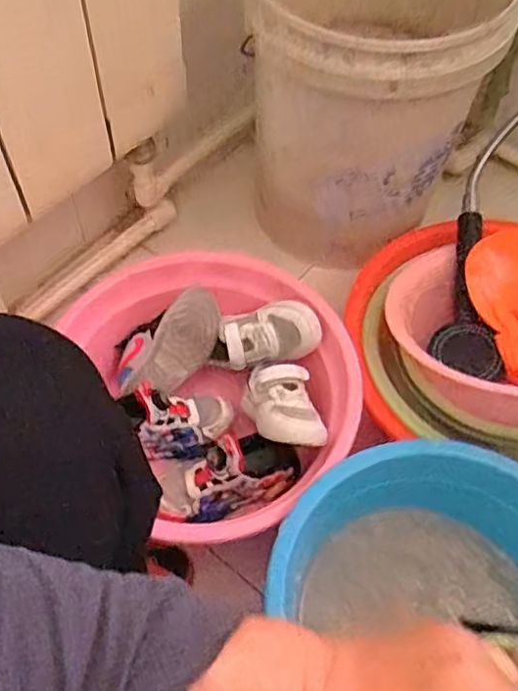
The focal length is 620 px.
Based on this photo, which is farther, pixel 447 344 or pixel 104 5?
pixel 447 344

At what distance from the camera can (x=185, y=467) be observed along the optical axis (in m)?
0.747

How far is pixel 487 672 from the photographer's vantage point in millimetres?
267

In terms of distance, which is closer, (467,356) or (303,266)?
(467,356)

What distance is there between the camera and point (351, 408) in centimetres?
70.5

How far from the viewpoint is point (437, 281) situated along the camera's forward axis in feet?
2.641

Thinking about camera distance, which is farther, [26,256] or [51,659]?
[26,256]

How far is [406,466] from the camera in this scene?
2.144ft

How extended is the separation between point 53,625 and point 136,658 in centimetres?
4.0

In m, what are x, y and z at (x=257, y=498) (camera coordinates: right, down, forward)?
(-0.003, 0.185, 0.749)

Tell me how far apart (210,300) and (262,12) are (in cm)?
32.8

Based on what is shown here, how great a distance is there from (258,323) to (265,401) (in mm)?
103

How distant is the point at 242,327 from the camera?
0.783 metres

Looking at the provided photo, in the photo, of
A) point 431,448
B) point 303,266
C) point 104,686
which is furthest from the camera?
point 303,266

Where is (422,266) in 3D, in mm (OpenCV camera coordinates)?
(206, -100, 817)

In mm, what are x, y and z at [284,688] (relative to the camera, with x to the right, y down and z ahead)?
(12, 155, 275)

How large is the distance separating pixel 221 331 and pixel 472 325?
0.979 ft

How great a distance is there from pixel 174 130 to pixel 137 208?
0.141m

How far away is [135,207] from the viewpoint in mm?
994

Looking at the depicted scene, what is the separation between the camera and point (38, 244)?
80.1 cm

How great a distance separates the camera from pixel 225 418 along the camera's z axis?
78.2cm

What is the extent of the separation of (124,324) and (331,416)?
0.969 ft

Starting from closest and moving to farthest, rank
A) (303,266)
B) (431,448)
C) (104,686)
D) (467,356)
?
1. (104,686)
2. (431,448)
3. (467,356)
4. (303,266)
